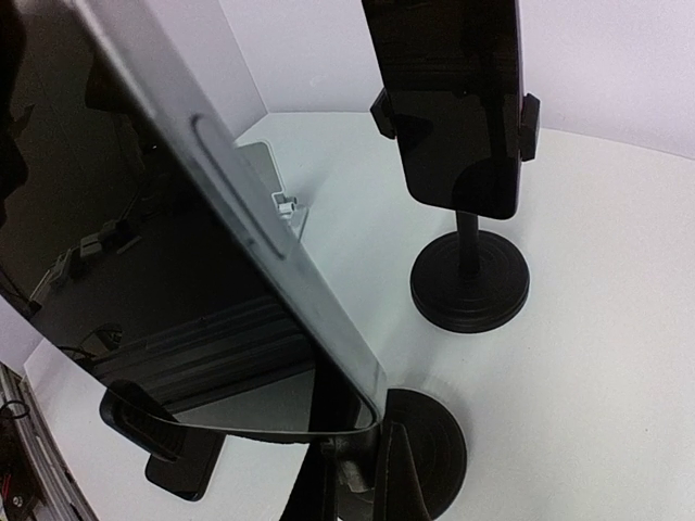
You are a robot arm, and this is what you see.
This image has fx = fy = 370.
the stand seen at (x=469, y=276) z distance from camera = 32.1 cm.
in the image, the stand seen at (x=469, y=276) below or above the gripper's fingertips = Above.
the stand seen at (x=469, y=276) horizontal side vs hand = Right.
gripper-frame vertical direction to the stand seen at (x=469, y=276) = Down.
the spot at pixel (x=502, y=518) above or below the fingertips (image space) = Below.
